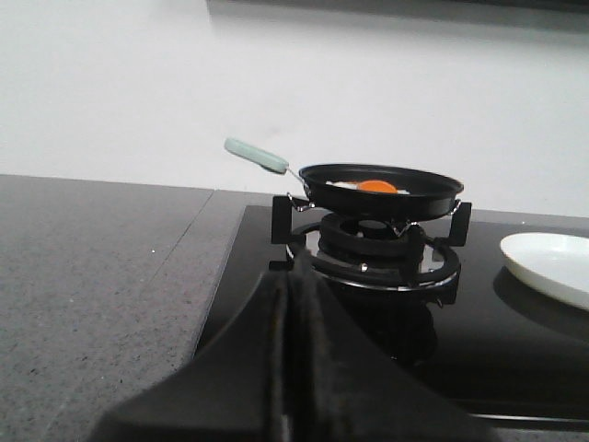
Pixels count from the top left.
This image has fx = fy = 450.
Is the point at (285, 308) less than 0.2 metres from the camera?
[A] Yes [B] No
A
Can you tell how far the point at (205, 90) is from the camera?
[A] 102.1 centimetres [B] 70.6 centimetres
B
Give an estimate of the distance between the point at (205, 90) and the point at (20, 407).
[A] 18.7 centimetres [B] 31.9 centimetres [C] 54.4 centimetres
C
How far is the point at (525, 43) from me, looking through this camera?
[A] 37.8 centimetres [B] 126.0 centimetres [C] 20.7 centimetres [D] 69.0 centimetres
D
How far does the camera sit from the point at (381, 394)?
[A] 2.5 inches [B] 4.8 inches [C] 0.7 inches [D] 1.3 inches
A
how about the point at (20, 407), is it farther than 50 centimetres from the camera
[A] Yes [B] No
B
